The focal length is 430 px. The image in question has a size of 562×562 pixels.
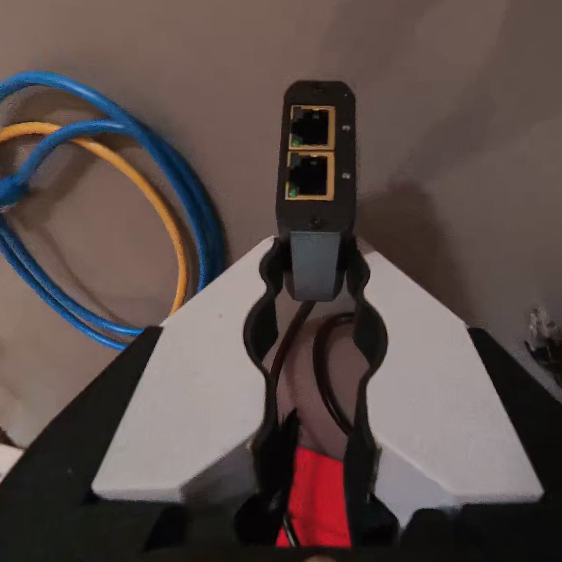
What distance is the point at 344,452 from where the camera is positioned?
0.987 feet

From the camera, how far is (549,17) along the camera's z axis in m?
0.13

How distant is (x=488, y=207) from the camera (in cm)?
16.7

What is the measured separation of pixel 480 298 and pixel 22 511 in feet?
0.60

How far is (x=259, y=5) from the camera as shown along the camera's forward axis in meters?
0.16

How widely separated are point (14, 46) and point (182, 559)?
239 millimetres

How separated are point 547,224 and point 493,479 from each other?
0.443 ft

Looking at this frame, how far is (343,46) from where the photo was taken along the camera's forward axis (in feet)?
0.51

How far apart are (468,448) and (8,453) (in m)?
0.63

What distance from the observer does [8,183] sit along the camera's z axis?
0.25 m

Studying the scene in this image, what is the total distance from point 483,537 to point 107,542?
0.05 metres

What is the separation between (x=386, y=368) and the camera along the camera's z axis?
0.08m

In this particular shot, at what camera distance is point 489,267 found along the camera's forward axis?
0.18 meters

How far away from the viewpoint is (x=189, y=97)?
191 mm

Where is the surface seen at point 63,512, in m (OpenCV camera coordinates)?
(-0.030, 0.032, 0.063)

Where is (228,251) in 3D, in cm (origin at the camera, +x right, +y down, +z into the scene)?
(-2.6, -1.6, 23.3)

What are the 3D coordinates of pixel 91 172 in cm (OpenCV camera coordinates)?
(-9.8, -5.8, 23.8)
